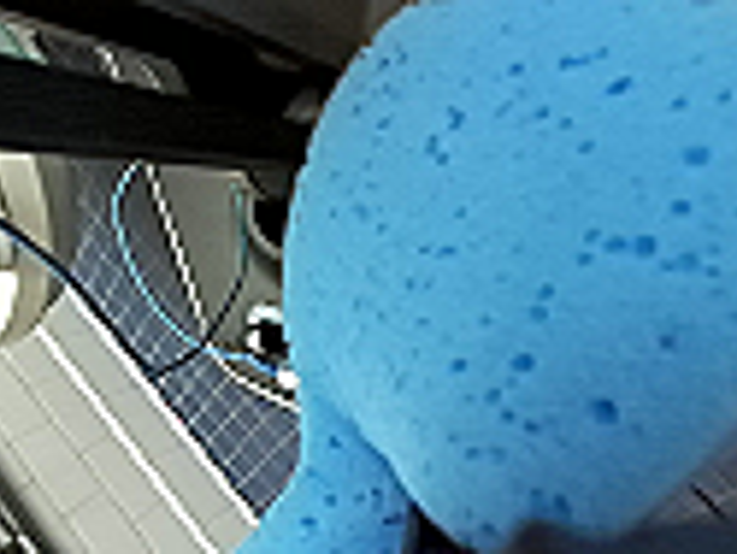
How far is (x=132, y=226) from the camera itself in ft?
2.954

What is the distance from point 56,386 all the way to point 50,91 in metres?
1.009

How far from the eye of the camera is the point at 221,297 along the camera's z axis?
0.476 meters

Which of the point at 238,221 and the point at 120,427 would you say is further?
the point at 120,427

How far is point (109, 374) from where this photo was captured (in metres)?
1.027

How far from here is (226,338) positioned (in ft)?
1.573

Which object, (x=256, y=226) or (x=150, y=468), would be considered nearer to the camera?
(x=256, y=226)

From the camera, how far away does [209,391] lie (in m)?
0.964

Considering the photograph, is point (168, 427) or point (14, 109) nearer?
point (14, 109)

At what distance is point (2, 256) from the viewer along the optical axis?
45.9 centimetres

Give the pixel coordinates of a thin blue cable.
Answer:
(126, 250)

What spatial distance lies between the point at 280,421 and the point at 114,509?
0.316 m

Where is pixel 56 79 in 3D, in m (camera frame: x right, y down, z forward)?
(-0.075, -0.047, 0.125)

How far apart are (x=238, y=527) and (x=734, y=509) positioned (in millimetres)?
796

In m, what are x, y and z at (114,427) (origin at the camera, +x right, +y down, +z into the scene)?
(-0.477, 0.283, 0.970)

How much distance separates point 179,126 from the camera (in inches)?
6.09

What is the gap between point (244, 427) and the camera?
3.104 ft

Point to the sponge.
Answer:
(574, 250)

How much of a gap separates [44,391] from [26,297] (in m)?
0.535
